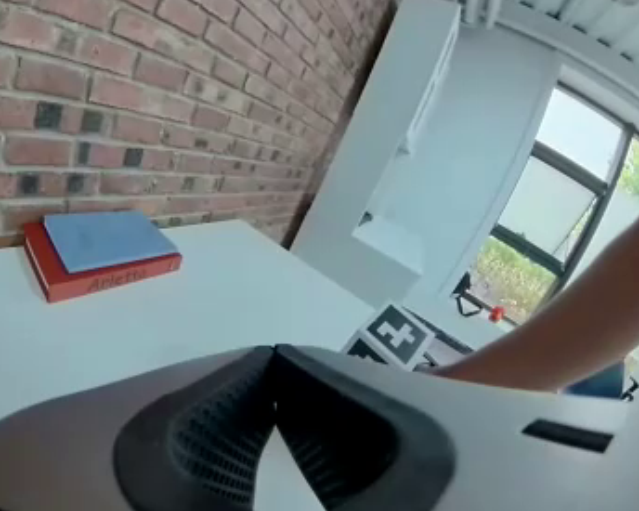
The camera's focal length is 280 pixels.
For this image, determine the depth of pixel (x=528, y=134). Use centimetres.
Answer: Depth: 197.7 centimetres.
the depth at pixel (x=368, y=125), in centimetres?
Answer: 117.3 centimetres, roughly.
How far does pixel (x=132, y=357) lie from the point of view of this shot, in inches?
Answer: I'd estimate 12.5 inches.
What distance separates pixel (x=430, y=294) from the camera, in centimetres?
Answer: I'd estimate 254.6 centimetres.
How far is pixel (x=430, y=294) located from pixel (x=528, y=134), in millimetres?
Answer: The distance is about 1612 millimetres.
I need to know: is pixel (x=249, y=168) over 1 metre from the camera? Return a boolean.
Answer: false
